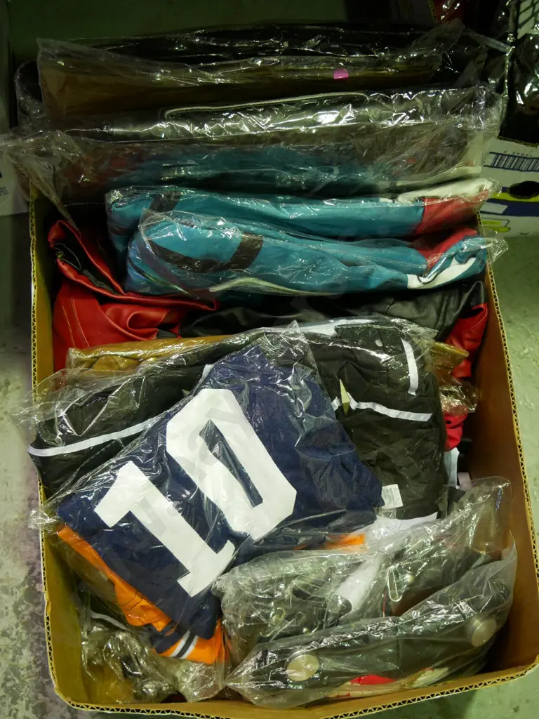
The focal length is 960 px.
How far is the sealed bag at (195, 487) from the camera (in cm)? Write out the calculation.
Edges: (48, 518), (302, 336)
Actual size ≈ 26.9 cm
Size in pixels = sqrt((302 - 48)^2 + (518 - 336)^2) = 312 px
Depth = focal length * actual size / size in pixels = 960 * 26.9 / 312 = 82.8 cm
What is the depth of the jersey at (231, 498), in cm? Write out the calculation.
Edges: (104, 564), (328, 394)
Actual size ≈ 24.1 cm
Size in pixels = sqrt((328 - 104)^2 + (564 - 394)^2) = 281 px
Depth = focal length * actual size / size in pixels = 960 * 24.1 / 281 = 82.3 cm
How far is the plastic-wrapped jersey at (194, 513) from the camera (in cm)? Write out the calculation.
Edges: (67, 543), (307, 342)
Actual size ≈ 27.0 cm
Size in pixels = sqrt((307 - 67)^2 + (543 - 342)^2) = 313 px
Depth = focal length * actual size / size in pixels = 960 * 27.0 / 313 = 82.8 cm
